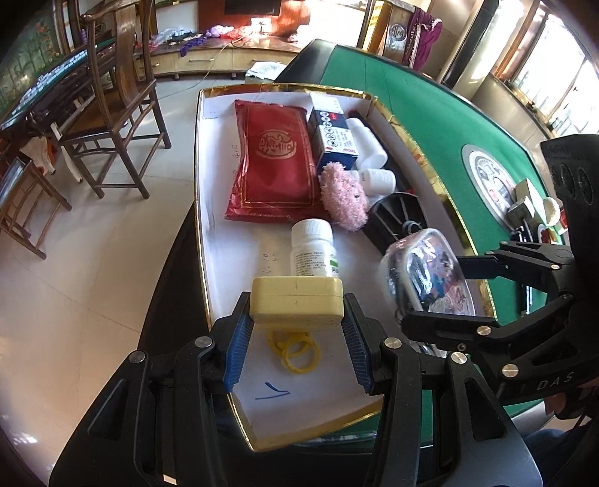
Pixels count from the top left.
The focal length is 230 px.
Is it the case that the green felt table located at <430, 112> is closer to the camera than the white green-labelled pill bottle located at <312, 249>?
No.

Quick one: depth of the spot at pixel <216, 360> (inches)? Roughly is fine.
3 inches.

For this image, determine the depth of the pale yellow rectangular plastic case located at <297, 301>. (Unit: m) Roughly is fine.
0.10 meters.

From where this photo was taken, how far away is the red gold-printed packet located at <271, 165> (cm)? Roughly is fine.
18 centimeters.

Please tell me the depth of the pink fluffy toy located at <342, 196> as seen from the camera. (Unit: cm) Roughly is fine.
17 centimeters.

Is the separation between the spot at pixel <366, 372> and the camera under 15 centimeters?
Yes.

